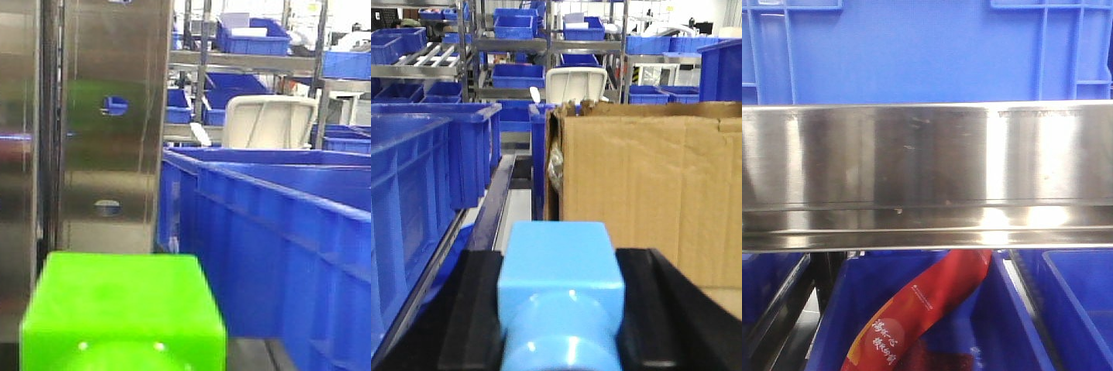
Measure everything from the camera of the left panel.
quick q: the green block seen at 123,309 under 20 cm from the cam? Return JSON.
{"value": true}
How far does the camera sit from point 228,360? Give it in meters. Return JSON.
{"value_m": 0.104}
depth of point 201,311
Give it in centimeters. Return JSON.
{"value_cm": 9.4}
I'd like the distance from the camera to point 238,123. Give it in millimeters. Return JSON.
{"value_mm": 2749}
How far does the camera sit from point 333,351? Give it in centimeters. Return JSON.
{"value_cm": 33.5}
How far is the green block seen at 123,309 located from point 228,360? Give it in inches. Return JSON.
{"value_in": 0.9}
